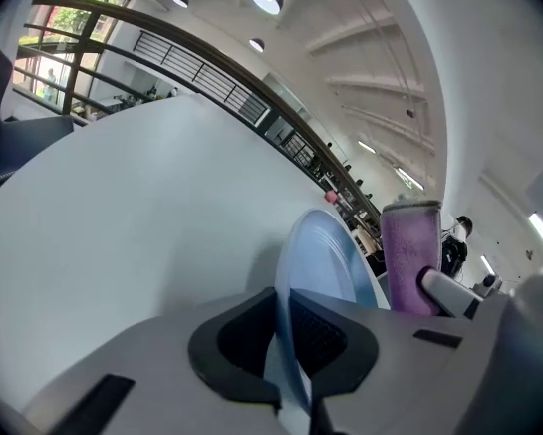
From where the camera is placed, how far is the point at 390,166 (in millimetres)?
4524

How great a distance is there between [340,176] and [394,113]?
14.462 ft

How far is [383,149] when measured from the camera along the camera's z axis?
4627 millimetres

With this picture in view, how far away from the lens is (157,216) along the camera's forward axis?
142 millimetres

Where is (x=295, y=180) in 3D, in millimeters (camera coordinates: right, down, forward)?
(109, -172, 671)

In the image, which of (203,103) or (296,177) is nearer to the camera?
(203,103)

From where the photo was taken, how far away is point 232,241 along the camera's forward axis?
0.197 m

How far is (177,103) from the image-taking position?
1.111ft

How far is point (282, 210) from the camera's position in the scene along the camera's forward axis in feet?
1.228

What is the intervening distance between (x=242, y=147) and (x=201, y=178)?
28.5 cm

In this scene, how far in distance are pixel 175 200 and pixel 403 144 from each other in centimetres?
608.1

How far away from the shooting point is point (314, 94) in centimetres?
477.2

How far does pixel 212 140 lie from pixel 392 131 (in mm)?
5896

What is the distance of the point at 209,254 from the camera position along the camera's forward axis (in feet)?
0.529

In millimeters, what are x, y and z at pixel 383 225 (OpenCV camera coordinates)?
(132, 10, 153)

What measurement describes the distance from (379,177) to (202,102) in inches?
254.07

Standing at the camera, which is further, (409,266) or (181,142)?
(181,142)

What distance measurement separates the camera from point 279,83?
4.615 meters

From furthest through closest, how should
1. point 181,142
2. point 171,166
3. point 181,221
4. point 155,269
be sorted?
1. point 181,142
2. point 171,166
3. point 181,221
4. point 155,269

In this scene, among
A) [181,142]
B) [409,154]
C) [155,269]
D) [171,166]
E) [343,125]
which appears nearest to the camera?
[155,269]

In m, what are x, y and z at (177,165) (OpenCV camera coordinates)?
(-0.148, -0.082, 0.208)

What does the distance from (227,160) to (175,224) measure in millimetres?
235

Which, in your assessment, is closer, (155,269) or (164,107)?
(155,269)
